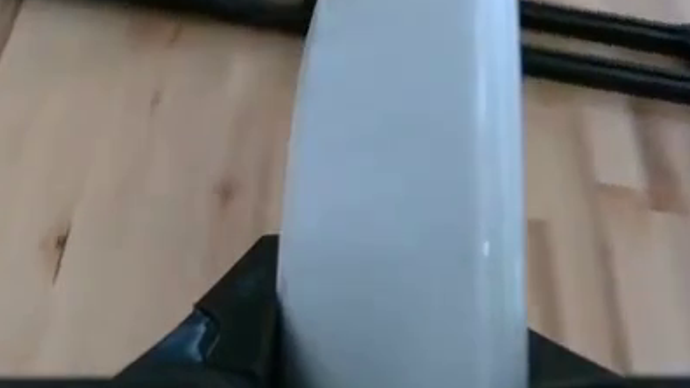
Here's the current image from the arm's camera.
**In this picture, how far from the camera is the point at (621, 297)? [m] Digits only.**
0.452

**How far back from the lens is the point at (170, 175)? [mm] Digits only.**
396

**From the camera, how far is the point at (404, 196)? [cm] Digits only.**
6.2

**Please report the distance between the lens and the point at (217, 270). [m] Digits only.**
0.377

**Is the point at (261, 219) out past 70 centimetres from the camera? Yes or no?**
No

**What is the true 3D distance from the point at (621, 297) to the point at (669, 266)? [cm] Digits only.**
5.5

